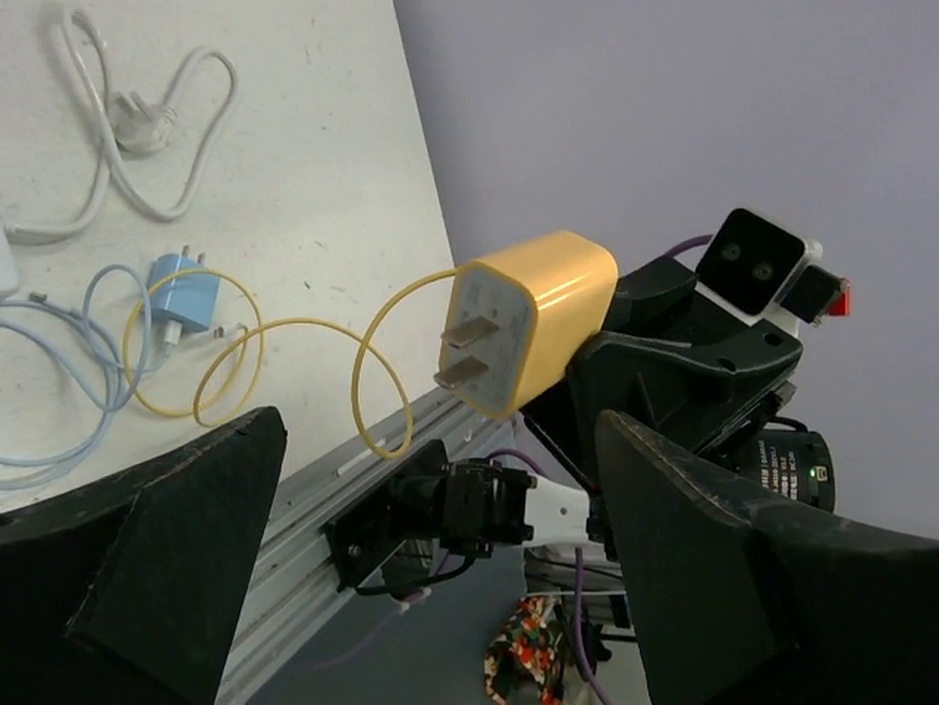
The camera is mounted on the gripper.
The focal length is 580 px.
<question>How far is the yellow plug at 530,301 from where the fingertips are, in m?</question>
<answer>0.039 meters in a straight line.</answer>
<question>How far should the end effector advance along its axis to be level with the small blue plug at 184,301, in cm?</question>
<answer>Approximately 19.6 centimeters.</answer>
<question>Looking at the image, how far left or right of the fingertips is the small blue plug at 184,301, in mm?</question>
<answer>Close to 184 millimeters left.</answer>
